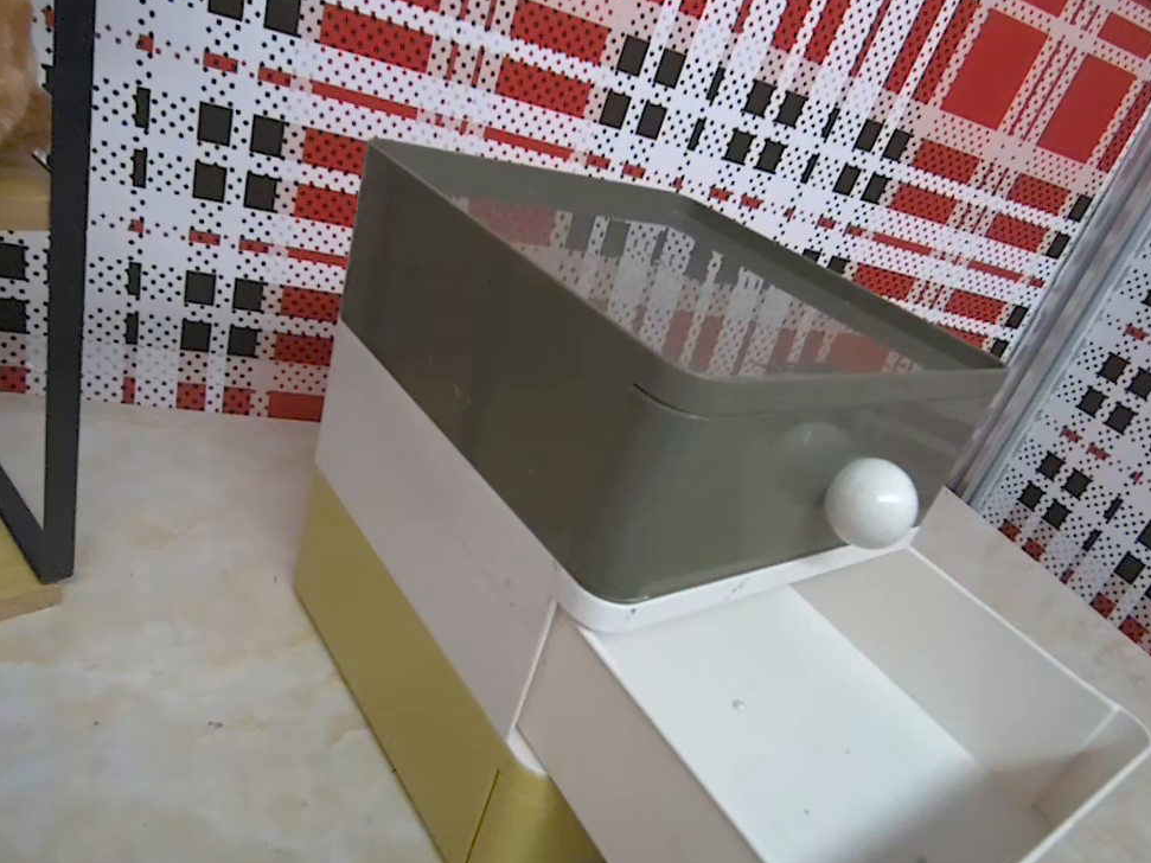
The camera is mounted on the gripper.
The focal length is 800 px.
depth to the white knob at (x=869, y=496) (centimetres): 25.9
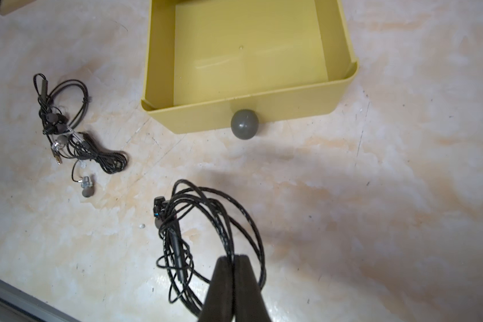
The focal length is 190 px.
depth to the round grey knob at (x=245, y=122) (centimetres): 18.5
